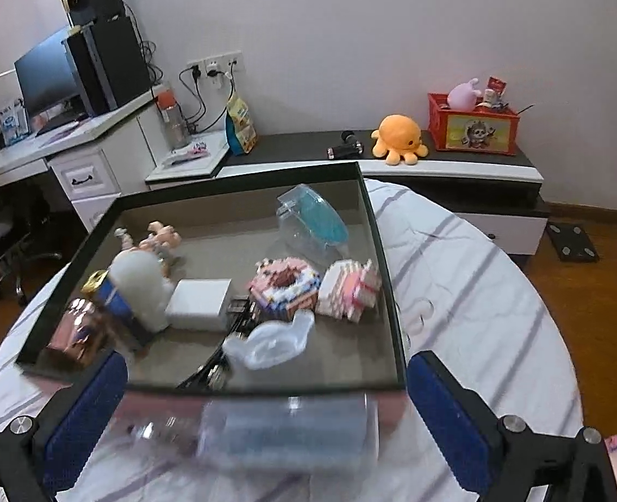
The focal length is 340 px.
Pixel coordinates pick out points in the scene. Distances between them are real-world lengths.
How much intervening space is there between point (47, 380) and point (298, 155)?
1.109 m

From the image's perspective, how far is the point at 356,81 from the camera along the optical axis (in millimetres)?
1199

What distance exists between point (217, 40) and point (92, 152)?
26.64 inches

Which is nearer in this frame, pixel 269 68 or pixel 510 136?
pixel 510 136

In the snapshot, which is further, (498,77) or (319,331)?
(498,77)

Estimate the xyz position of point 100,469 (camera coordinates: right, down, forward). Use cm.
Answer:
(-14.1, 15.5, 16.5)

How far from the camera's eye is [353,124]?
1315 millimetres

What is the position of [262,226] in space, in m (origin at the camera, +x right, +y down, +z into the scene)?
(-0.048, -0.025, 0.351)

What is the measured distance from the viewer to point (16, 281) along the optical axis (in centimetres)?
147.6

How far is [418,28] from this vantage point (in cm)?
101.7

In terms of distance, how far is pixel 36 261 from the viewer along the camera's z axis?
1.608 meters

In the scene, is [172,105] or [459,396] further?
[172,105]

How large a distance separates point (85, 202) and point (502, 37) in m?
1.769

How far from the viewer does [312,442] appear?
0.445 ft

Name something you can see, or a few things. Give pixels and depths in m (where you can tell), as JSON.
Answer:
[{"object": "blue clear case", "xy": [315, 218]}, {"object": "white charger block", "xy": [199, 304], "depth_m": 0.246}, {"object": "clear plastic bottle", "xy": [287, 436]}, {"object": "dark-rimmed tray", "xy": [385, 267], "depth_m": 0.214}, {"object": "brick donut", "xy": [285, 286], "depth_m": 0.256}, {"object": "round table", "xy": [461, 322], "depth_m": 0.234}]

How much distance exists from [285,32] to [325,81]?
0.841ft

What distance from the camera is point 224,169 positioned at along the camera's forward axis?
1188 millimetres

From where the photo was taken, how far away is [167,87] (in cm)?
125.2
